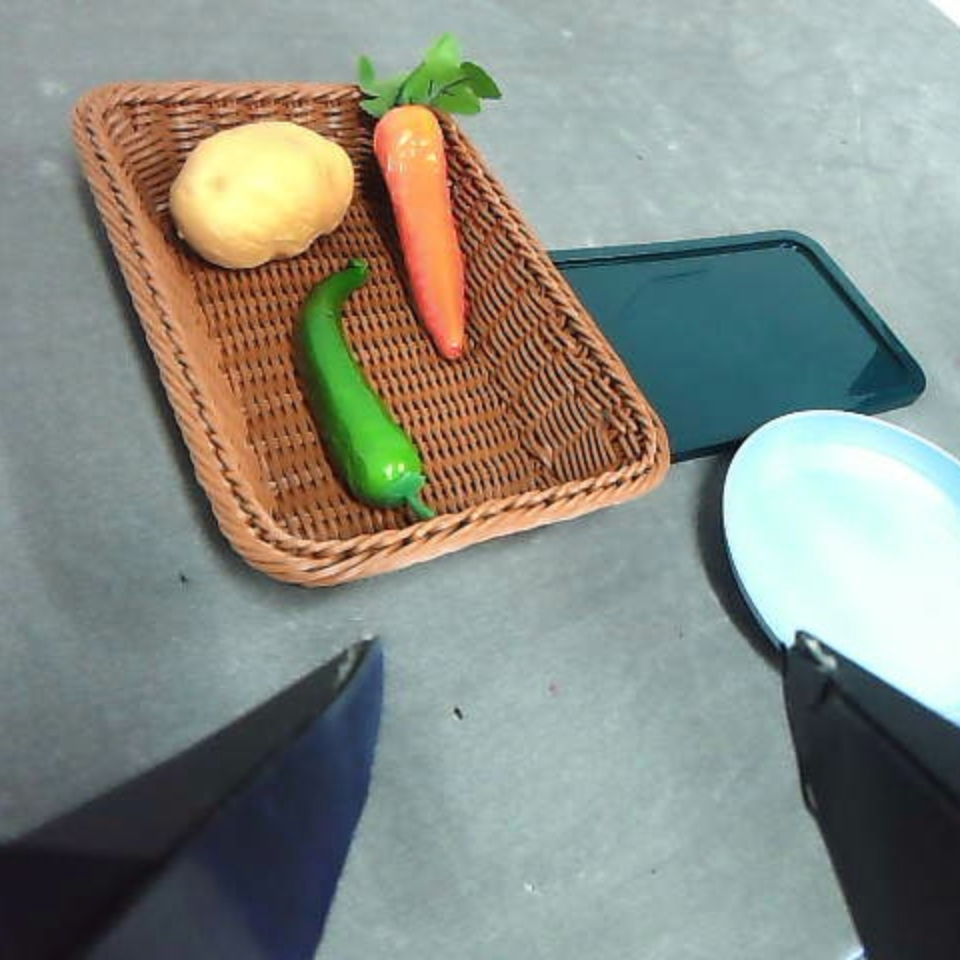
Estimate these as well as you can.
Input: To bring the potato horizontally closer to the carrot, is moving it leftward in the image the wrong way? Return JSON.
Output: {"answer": "yes"}
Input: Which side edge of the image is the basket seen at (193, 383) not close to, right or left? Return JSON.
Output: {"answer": "right"}
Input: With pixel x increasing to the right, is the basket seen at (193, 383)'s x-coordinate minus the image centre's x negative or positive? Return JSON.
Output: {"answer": "negative"}
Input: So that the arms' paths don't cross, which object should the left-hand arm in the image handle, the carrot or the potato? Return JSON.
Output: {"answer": "the potato"}
